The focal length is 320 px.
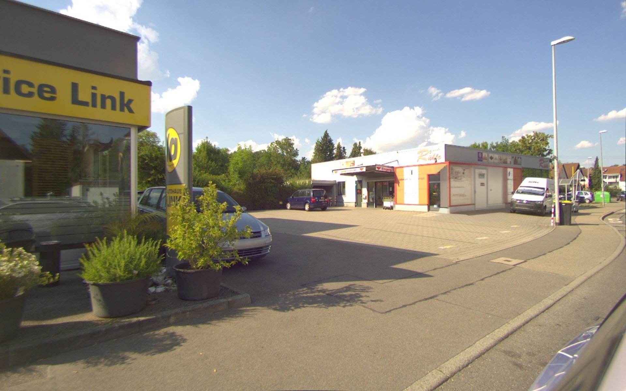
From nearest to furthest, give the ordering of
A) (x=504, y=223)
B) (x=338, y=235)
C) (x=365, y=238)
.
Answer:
1. (x=365, y=238)
2. (x=338, y=235)
3. (x=504, y=223)

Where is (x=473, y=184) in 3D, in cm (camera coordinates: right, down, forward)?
(1131, -50, 2219)

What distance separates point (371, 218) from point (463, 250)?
8.80 m

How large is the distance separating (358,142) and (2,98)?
57389 millimetres

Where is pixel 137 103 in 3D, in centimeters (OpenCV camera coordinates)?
(-329, -164, 623)

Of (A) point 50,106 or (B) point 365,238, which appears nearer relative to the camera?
(A) point 50,106

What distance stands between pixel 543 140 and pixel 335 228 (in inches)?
2413

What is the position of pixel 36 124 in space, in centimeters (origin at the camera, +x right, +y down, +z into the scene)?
(-611, -145, 727)

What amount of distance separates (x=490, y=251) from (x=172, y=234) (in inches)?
290

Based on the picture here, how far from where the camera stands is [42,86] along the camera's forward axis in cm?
529

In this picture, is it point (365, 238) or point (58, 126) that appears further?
point (365, 238)

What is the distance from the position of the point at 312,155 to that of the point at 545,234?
45740mm

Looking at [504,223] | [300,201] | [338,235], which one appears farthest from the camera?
[300,201]

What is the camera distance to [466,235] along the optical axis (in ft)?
35.1

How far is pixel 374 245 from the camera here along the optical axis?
29.5 feet

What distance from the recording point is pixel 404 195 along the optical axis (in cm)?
2372

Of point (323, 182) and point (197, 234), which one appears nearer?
point (197, 234)

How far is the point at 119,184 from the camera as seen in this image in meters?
6.27

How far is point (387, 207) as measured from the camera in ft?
81.6

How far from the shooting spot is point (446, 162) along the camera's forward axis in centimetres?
2078

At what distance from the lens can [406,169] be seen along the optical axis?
23.5 meters

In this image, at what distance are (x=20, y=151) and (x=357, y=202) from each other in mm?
25069

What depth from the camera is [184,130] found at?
485 centimetres
